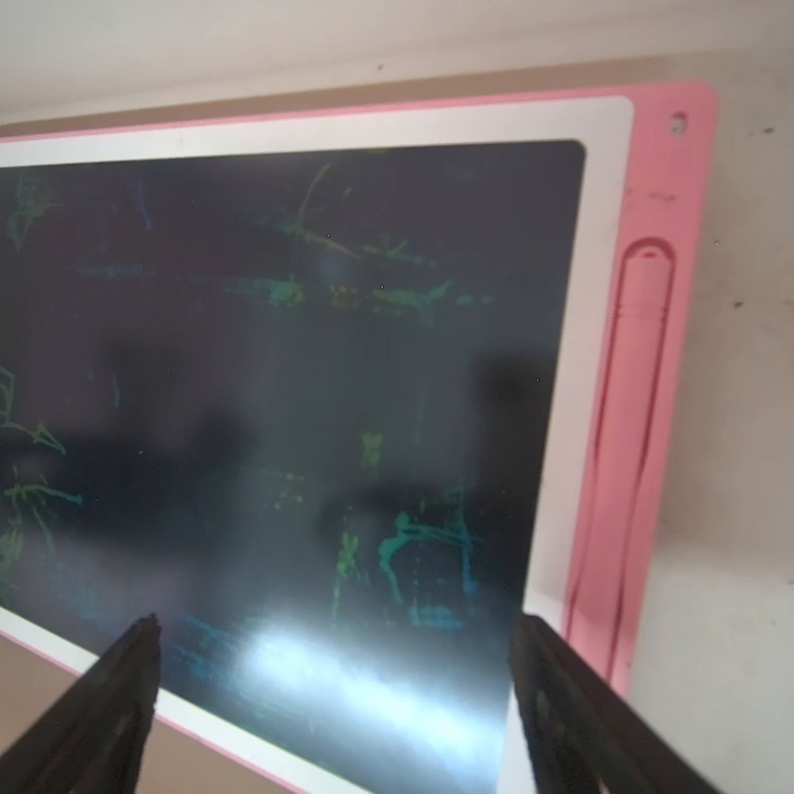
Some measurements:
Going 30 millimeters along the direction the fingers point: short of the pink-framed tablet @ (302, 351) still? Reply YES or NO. YES
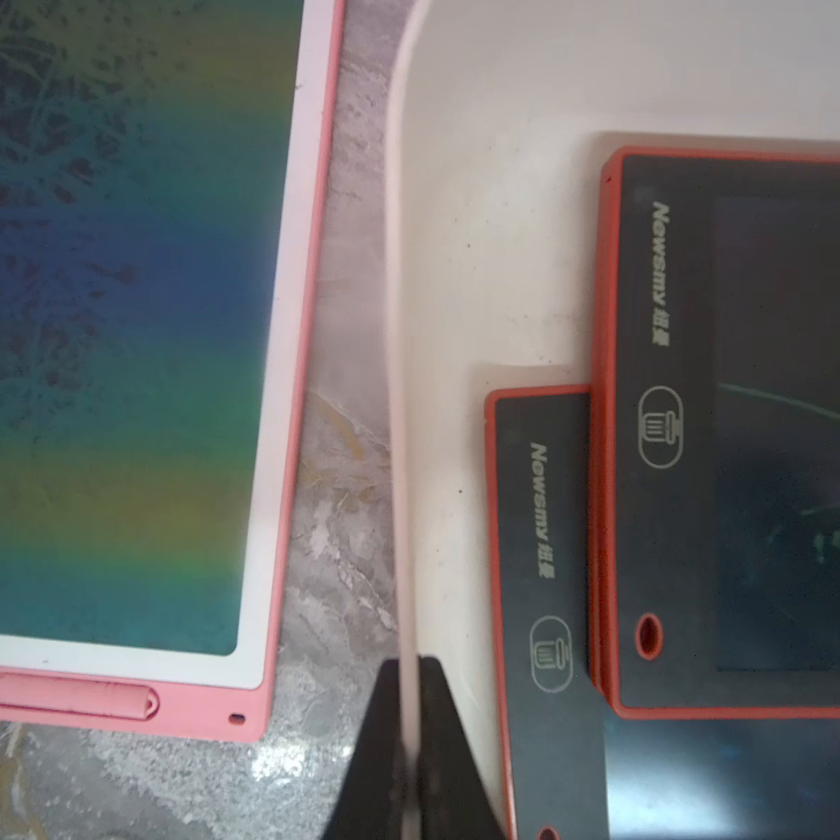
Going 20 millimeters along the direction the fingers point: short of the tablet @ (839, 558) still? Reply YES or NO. YES
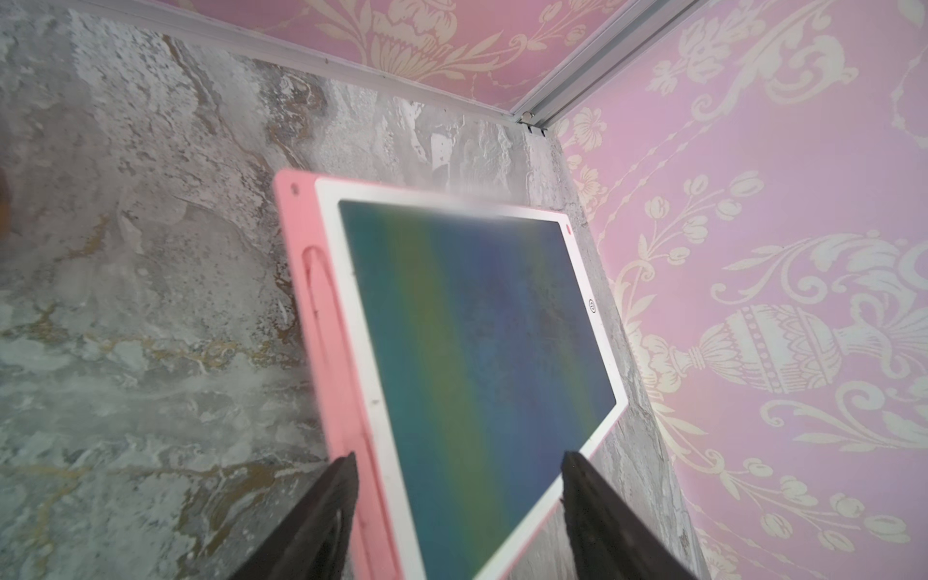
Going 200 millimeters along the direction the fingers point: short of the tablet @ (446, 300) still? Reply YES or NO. NO
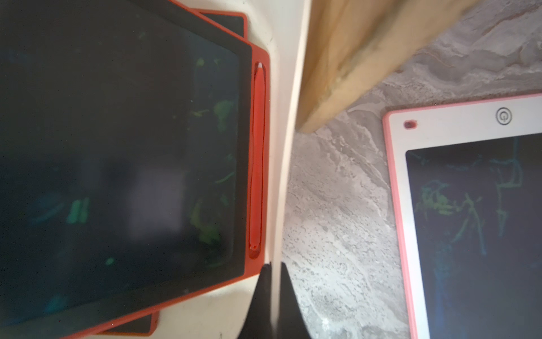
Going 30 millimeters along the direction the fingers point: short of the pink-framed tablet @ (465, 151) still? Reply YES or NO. YES
